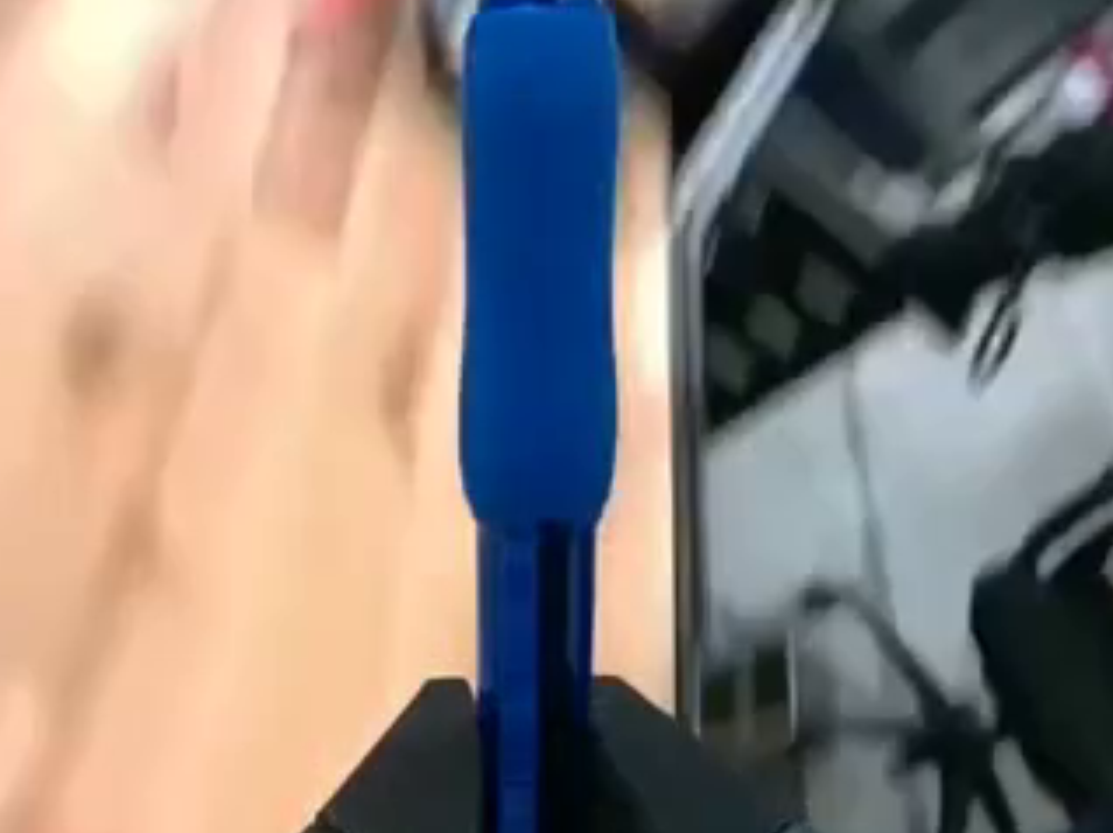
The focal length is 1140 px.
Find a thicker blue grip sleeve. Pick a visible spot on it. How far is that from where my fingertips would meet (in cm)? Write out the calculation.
Where the fingertips would meet: at (532, 739), depth ≈ 11.0 cm
Thicker blue grip sleeve: at (540, 89), depth ≈ 8.2 cm
Forward = object depth − fingertip depth = 8.2 − 11.0 = -2.8 cm
Right of the fingertips ≈ -0.2 cm
Down from the fingertips ≈ -5.2 cm
Total distance = √(forward² + right² + down²) = √((-2.8)² + (-0.2)² + (-5.2)²) = 5.9 cm
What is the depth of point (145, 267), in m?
0.374
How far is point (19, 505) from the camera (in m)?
0.308
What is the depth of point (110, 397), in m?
0.343
